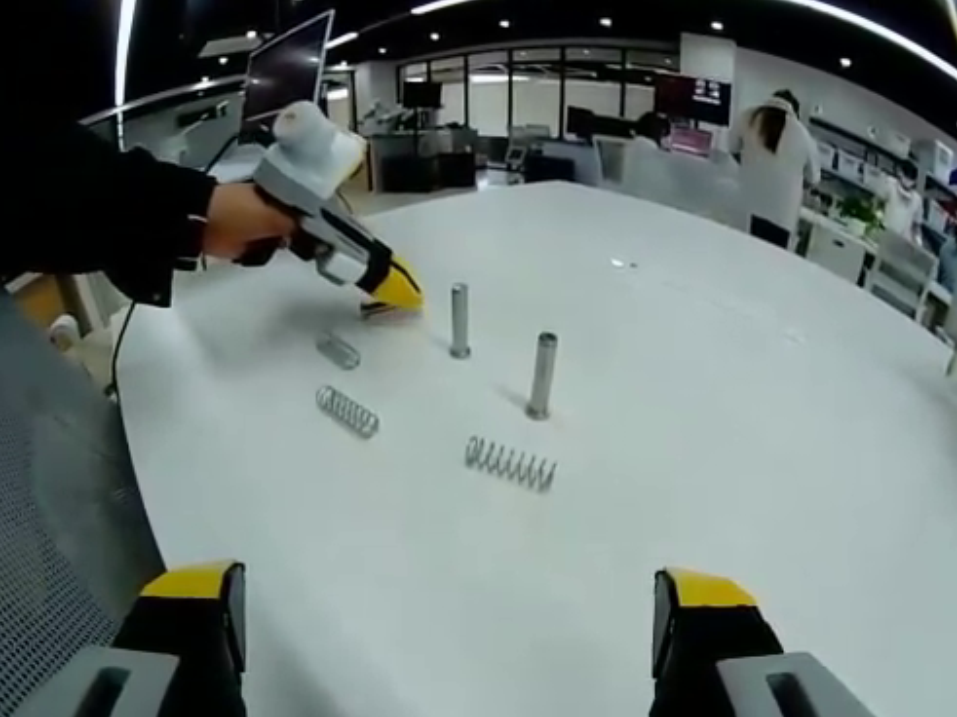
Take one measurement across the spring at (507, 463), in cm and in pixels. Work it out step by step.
Actual size ≈ 5.3 cm
Endpoints: (467, 450), (552, 478)
Size in the image = sqrt((552 - 467)^2 + (478 - 450)^2) = 89 px
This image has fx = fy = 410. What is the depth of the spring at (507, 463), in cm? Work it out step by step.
Distance = focal length * actual size / size in the image = 410 * 5.3 / 89 = 24.4 cm
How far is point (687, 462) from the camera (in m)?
0.228
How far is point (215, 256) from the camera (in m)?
0.293
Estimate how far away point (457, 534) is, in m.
0.200
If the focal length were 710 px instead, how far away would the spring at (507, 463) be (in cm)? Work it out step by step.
Distance = focal length * actual size / size in the image = 710 * 5.3 / 89 = 42.3 cm
